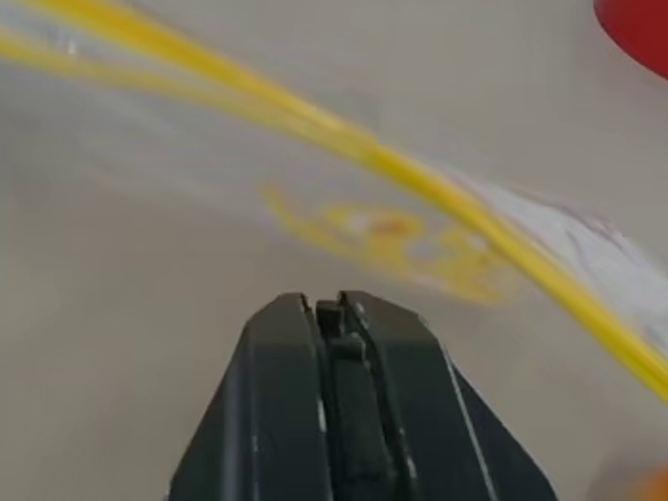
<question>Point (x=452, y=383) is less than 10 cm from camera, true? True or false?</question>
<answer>true</answer>
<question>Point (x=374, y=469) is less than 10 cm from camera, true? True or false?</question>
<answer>true</answer>
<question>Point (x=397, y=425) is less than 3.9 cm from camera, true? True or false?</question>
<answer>false</answer>
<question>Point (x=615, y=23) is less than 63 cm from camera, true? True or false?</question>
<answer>true</answer>
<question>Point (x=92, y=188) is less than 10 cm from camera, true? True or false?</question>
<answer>false</answer>
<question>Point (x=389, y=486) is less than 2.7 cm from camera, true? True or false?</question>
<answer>false</answer>
